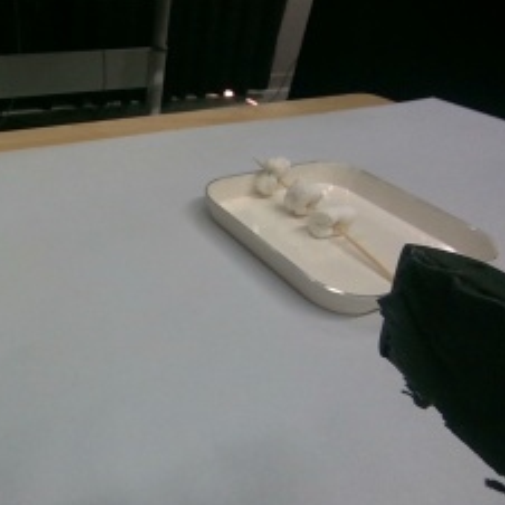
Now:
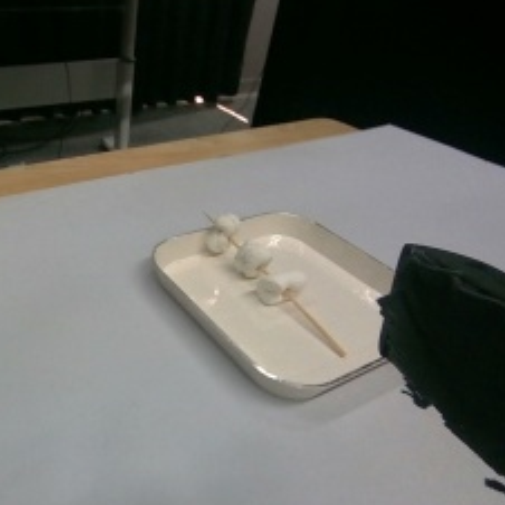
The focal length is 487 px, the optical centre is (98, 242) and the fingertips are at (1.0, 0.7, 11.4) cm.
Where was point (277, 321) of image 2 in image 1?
[327, 252]
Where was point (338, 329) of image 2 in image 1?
[388, 259]
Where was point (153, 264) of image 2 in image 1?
[205, 201]
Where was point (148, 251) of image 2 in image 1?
[199, 191]
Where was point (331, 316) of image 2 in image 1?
[381, 249]
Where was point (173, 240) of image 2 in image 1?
[223, 180]
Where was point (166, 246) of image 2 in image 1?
[218, 183]
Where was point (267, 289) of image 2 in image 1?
[317, 222]
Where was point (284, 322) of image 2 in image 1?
[335, 254]
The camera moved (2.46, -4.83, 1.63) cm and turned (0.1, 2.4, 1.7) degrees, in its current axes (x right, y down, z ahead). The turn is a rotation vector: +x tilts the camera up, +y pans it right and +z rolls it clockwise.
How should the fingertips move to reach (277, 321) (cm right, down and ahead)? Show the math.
In image 1: (327, 252)
Lens distortion: small
Corrected for the turn = (327, 252) rotated by (-0.1, -2.4, -1.7) degrees = (303, 246)
Parallax in y = 246 - 321 = -75 px
Pixels from centre = 246 - 242 = 4 px
Depth = (focal length · move down - pixels from centre · move ahead) / parallax = (487 · (-4.83) - 4 · 1.63) / (-75) = (-2352.21 - 6.52) / (-75) = -2358.73 / (-75) = 31.4 cm
Right of the camera = (x - centre x) · depth / focal length = (277 - 98) · 31.4 / 487 = 11.5 cm
Down from the camera = (y - centre y) · depth / focal length = (321 - 242) · 31.4 / 487 = 5.1 cm
Offset = (right, down, depth) - fingertips = (11.5, 5.1, 31.4) - (1.0, 0.7, 11.4) = (10.5, 4.4, 20.0) cm
Between the fingers? no
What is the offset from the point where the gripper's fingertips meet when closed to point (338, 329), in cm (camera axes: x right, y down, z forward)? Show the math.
In image 1: (388, 259)
Lens distortion: small
Corrected for the turn = (388, 259) rotated by (-0.1, -2.4, -1.7) degrees = (361, 251)
Parallax in y = 251 - 329 = -78 px
Pixels from centre = 251 - 242 = 9 px
Depth = (focal length · move down - pixels from centre · move ahead) / parallax = (487 · (-4.83) - 9 · 1.63) / (-78) = (-2352.21 - 14.67) / (-78) = -2366.88 / (-78) = 30.3 cm
Right of the camera = (x - centre x) · depth / focal length = (338 - 98) · 30.3 / 487 = 14.9 cm
Down from the camera = (y - centre y) · depth / focal length = (329 - 242) · 30.3 / 487 = 5.4 cm
Offset = (right, down, depth) - fingertips = (14.9, 5.4, 30.3) - (1.0, 0.7, 11.4) = (13.9, 4.7, 18.9) cm
Between the fingers? no
